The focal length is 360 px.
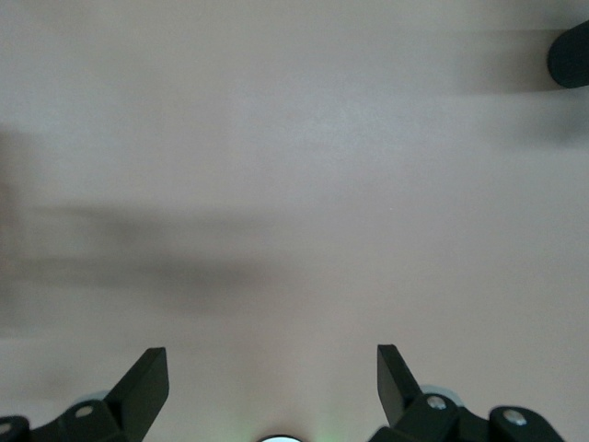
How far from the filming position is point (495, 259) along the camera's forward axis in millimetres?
649

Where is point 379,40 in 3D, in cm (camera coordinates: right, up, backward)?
(13.6, 30.0, -58.2)

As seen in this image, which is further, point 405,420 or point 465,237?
point 465,237

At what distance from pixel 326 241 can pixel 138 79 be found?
41.9 centimetres

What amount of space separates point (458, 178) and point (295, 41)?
0.362m

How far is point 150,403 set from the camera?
0.450 ft

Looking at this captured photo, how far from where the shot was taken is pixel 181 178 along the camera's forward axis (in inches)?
24.22

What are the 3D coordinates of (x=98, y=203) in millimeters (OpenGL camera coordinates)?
(-347, 32, -620)

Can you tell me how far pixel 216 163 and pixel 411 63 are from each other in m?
0.368

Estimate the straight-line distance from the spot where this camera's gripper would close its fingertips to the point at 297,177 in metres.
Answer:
0.475

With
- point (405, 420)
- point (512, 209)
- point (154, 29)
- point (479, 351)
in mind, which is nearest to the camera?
point (405, 420)

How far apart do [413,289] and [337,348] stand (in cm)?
18.1

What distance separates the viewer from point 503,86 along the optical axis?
0.597 meters

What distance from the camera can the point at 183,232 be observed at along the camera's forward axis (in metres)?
0.631

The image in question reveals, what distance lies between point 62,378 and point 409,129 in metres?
0.791

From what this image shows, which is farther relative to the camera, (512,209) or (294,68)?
(512,209)

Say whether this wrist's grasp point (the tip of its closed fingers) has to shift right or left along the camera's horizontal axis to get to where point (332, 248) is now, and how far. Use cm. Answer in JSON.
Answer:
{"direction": "right", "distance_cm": 7.5}

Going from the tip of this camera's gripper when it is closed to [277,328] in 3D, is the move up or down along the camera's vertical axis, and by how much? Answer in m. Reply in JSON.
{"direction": "down", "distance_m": 0.138}

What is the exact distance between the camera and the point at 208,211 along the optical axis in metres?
0.626

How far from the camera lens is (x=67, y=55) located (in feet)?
1.892

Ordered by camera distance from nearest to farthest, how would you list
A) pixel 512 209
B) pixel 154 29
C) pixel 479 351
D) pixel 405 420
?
pixel 405 420
pixel 154 29
pixel 512 209
pixel 479 351

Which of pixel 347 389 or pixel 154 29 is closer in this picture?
pixel 154 29

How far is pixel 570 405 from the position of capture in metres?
0.703

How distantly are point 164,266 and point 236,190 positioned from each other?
0.192 m

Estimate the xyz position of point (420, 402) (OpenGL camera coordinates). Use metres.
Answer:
(0.038, -0.055, -0.108)

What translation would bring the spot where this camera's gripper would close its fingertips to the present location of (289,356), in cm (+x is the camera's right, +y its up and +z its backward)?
(-0.3, -19.6, -51.2)

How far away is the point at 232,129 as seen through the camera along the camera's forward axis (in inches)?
23.73
